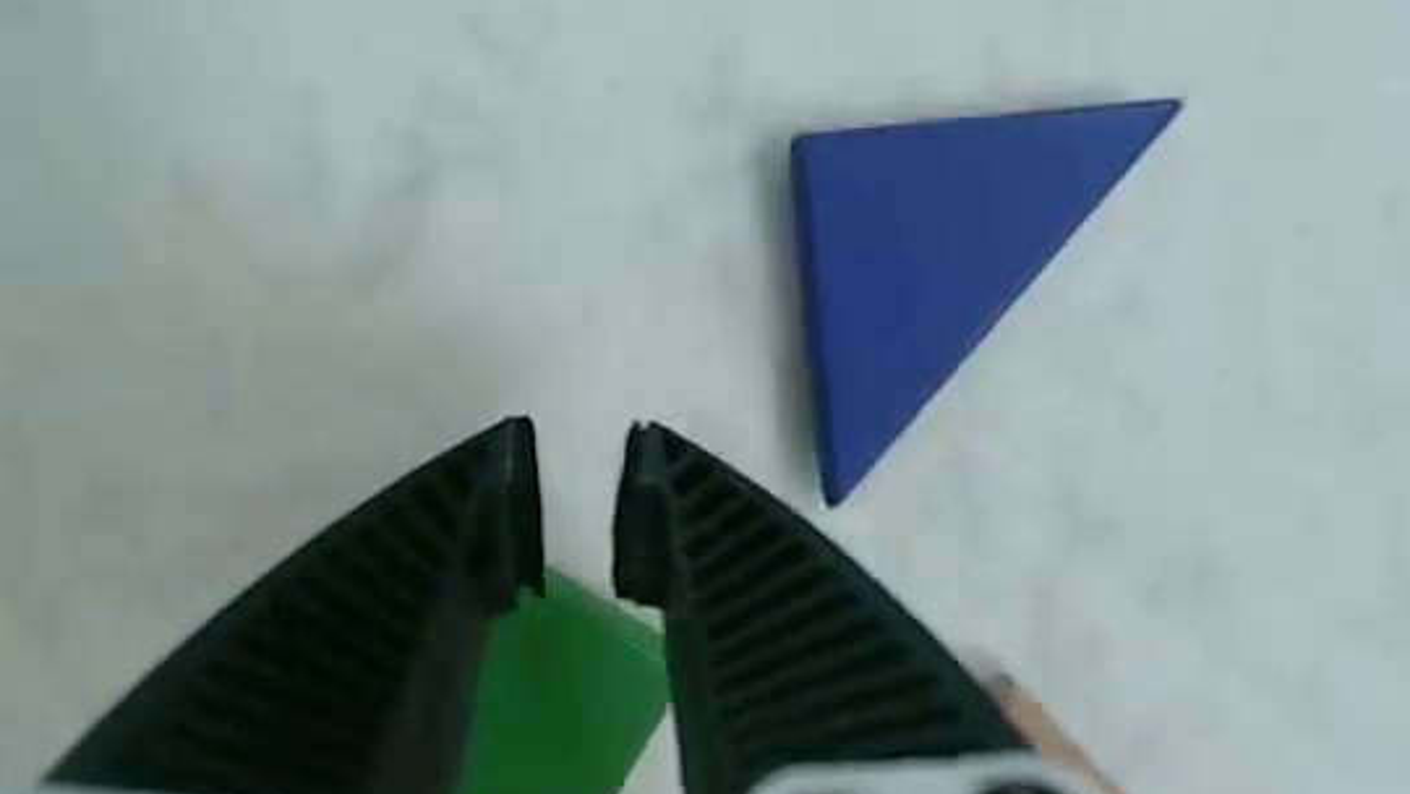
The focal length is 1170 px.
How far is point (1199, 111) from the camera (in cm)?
15.0
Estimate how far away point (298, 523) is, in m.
0.158
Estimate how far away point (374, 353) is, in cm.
15.8
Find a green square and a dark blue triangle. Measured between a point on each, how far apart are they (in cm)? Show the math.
Green square: at (570, 730), depth ~ 14.9 cm
Dark blue triangle: at (949, 259), depth ~ 14.8 cm
Offset in the image plane ~ 7.6 cm
Depth offset = 14.9 - 14.8 = 0.1 cm
Straight-line distance = sqrt(offset in the image plane**2 + depth offset**2) = sqrt(7.6**2 + 0.1**2) = 7.6 cm
